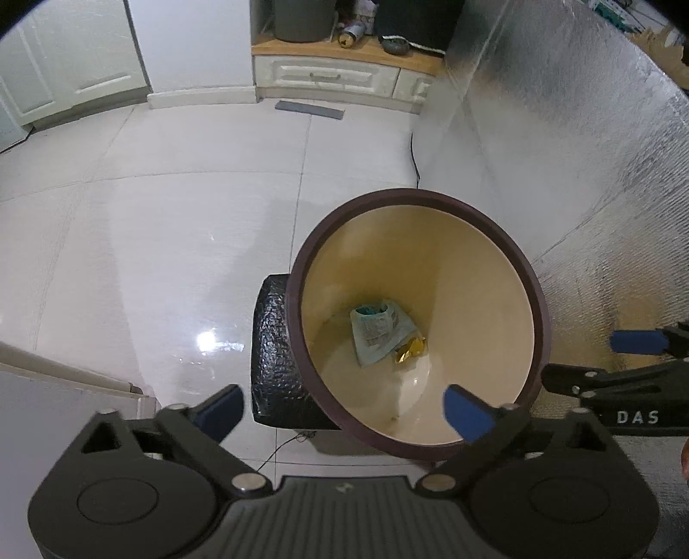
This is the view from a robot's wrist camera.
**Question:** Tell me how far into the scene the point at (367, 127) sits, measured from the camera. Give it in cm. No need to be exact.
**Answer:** about 99 centimetres

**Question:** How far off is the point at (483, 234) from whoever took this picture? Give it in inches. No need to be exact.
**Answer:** about 12 inches

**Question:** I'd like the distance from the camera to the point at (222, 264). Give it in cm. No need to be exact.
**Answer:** about 78 centimetres

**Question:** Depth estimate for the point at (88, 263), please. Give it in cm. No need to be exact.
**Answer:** about 74 centimetres

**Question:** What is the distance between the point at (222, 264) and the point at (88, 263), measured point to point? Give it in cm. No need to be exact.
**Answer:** about 46 centimetres

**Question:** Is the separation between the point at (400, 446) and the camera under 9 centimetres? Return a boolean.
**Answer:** false

